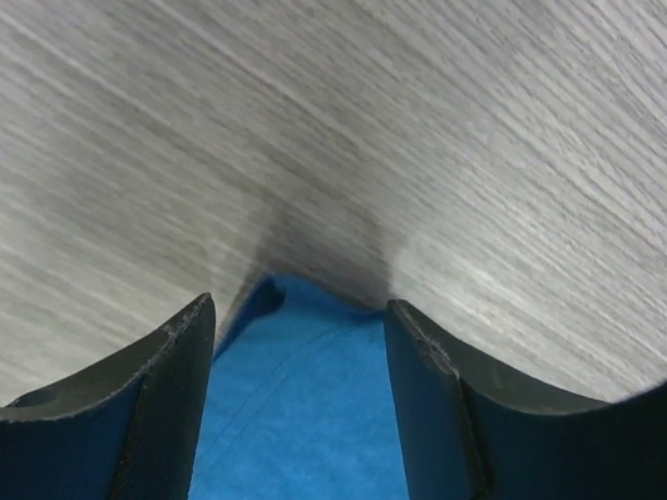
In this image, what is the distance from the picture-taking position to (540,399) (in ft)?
0.242

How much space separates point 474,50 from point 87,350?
15.1 centimetres

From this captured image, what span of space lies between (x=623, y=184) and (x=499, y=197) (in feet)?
0.124

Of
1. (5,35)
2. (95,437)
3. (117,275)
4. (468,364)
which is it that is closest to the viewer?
(95,437)

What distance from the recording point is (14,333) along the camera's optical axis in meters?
0.157

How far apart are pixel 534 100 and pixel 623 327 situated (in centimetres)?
9.4

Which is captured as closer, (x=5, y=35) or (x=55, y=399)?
(x=55, y=399)

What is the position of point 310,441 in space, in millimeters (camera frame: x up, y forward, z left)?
(-75, 192, 9)

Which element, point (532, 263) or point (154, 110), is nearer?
point (154, 110)

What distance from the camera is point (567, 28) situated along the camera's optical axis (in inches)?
4.99

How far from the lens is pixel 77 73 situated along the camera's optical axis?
4.77 inches

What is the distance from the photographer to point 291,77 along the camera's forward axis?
12.6 cm

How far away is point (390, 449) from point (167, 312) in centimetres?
10.4

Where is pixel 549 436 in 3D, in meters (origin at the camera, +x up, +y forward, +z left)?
(-0.019, 0.052, -0.023)

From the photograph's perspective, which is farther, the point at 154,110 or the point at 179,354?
the point at 154,110

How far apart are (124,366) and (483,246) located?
0.111 m

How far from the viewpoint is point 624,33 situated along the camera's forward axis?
0.129 metres

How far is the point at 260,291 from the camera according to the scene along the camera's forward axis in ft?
0.512

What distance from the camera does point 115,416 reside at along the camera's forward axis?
2.73 inches

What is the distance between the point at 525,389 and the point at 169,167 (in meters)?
0.104

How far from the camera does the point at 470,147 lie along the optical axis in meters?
0.140

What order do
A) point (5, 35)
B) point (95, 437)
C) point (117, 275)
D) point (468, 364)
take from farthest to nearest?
point (117, 275) > point (5, 35) > point (468, 364) > point (95, 437)

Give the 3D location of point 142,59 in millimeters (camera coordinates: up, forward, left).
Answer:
(48, 121, 48)
